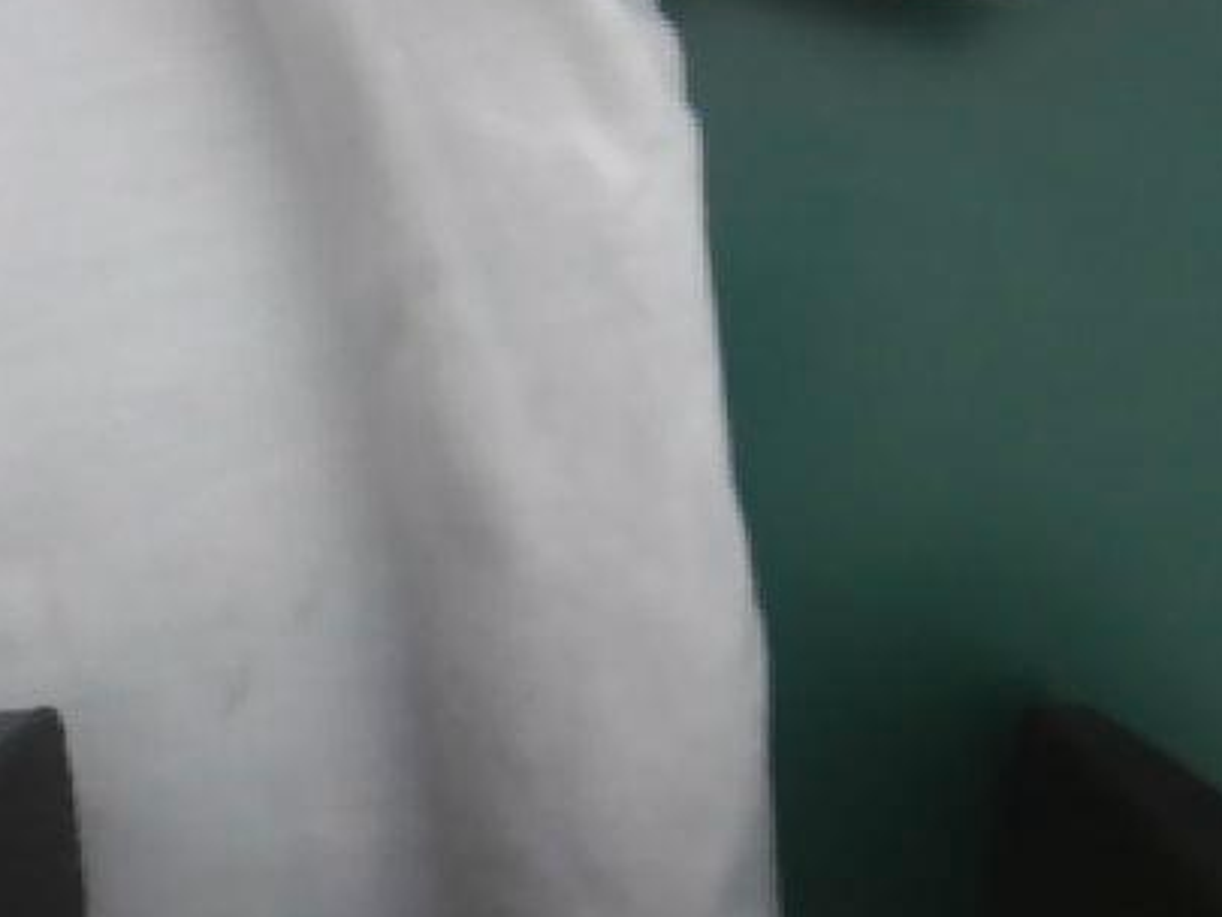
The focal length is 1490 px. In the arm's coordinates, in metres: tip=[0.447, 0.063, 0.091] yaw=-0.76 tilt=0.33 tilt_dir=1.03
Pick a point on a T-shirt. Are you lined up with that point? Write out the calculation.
T-shirt: at (131, 288)
Going straight down, the gripper lands at: (530, 810)
Offset right in the picture ≈ -0.034 m
Offset up in the picture ≈ 0.043 m
Picture right, in the arm's axes = (cos(yaw), sin(yaw)) = (cos(-0.76), sin(-0.76)) = (0.725, -0.689)
Picture up, in the arm's axes = (-sin(yaw), cos(yaw)) = (0.689, 0.725)
Move = offset right × picture right + offset up × picture up = -0.034 × (0.725, -0.689) + 0.043 × (0.689, 0.725) = (0.005, 0.055) m
Target = tip + move = (0.447, 0.063) + (0.005, 0.055) = (0.452, 0.118) m
Length of the move = √(0.005² + 0.055²) = 0.055 m
Lined up (within 0.02 m)? 0.055 ≥ 0.02, so no
